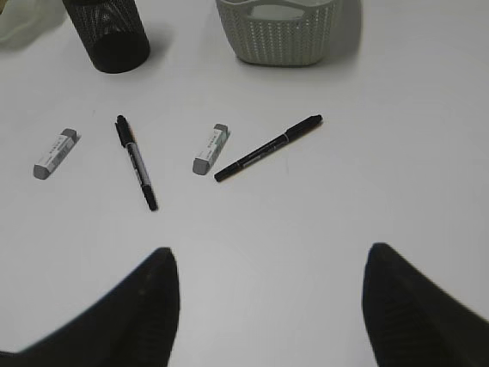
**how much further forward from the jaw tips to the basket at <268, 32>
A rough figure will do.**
About 16 in.

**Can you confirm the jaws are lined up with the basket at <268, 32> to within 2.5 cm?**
No.

